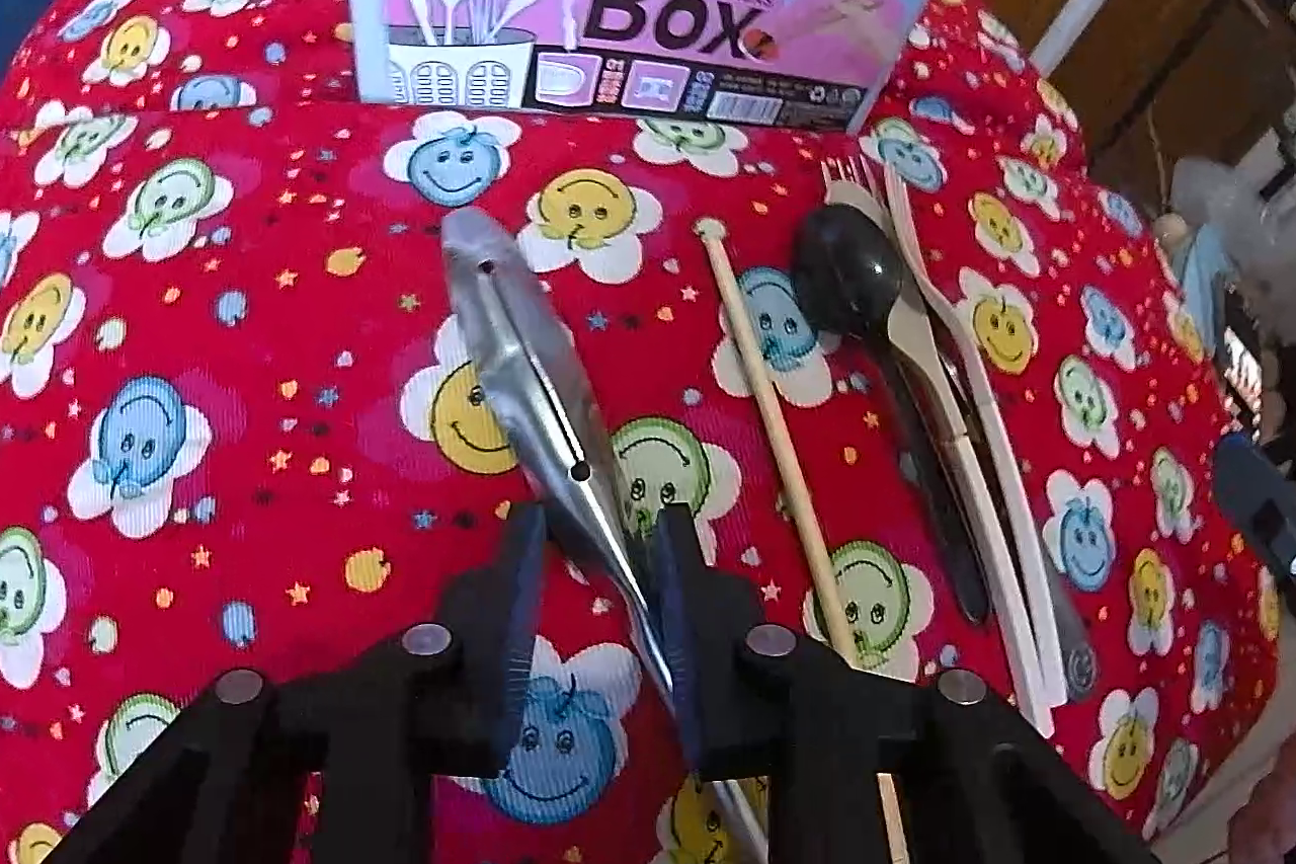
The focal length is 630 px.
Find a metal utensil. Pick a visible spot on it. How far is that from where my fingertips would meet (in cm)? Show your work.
Where the fingertips would meet: pixel (604, 522), depth ≈ 13.1 cm
Metal utensil: pixel (520, 348), depth ≈ 12.6 cm
Ahead = object depth - fingertip depth = 12.6 - 13.1 = -0.5 cm
Right of the fingertips ≈ -1.7 cm
Down from the fingertips ≈ -3.7 cm
Distance = √(ahead² + right² + down²) = √((-0.5)² + (-1.7)² + (-3.7)²) = 4.1 cm
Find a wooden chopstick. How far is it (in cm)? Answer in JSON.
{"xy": [813, 545], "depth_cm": 12.7}
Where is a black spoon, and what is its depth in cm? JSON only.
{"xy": [847, 266], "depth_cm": 15.0}
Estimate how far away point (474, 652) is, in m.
0.078
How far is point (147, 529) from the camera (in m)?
0.106
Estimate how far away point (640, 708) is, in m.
0.109
